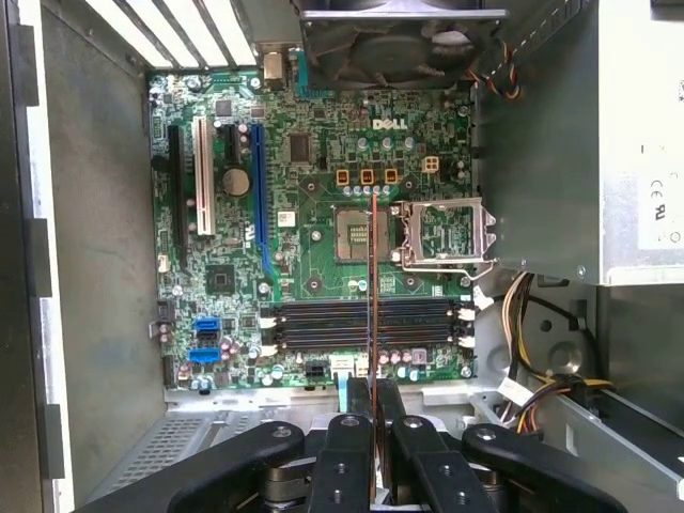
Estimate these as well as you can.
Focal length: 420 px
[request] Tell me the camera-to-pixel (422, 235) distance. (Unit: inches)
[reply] 13.0
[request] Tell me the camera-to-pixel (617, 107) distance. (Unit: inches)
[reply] 7.3
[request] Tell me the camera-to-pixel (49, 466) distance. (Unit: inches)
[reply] 6.9
